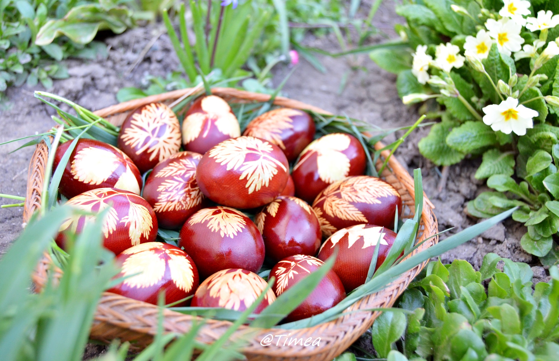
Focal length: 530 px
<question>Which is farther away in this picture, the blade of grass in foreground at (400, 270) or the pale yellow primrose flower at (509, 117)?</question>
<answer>the pale yellow primrose flower</answer>
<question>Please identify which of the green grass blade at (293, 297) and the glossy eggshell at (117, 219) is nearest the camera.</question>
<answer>the green grass blade</answer>
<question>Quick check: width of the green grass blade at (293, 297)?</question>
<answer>9 millimetres</answer>
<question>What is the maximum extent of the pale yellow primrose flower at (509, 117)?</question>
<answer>36 millimetres</answer>
